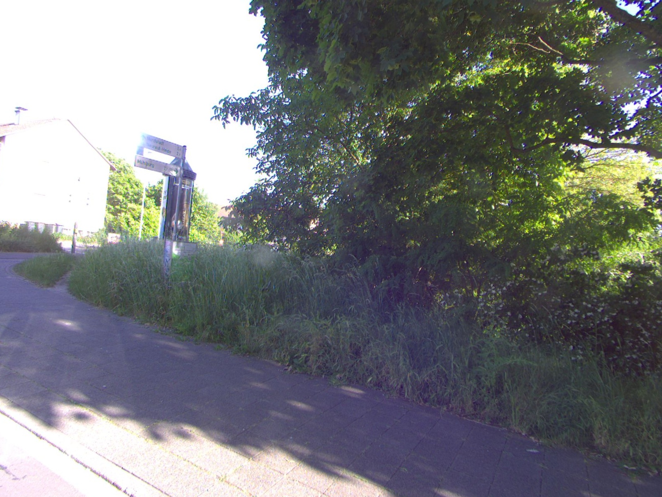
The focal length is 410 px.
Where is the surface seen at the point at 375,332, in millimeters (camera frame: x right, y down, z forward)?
(609, 1129, 5676)

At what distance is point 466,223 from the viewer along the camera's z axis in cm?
698

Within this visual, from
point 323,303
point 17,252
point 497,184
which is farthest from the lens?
point 17,252

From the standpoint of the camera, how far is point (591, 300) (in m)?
6.19

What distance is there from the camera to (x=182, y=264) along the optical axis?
7587 mm

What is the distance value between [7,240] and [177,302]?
10.3 m

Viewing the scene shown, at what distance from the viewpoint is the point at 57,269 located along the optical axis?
32.2 ft

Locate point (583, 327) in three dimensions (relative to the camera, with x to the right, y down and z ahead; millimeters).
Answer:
(4102, 1238, 6834)

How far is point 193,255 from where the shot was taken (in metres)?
6.70

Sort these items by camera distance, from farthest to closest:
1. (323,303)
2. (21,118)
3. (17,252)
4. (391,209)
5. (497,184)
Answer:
(21,118), (17,252), (497,184), (391,209), (323,303)

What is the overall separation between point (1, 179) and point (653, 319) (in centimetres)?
3992

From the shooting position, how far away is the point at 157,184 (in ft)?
136

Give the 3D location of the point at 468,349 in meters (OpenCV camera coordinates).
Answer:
(1.80, 1.28, 5.43)

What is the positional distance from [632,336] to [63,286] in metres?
10.6

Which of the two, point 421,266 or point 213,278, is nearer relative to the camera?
point 213,278

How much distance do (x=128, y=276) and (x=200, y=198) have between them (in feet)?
124

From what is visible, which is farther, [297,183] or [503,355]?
[297,183]

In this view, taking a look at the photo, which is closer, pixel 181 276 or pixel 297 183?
pixel 181 276

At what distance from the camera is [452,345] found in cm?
518

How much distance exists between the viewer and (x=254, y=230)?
9194mm

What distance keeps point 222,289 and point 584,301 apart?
5.47 metres

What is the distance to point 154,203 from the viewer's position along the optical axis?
40.9 metres

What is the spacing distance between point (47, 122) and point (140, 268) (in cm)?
3642
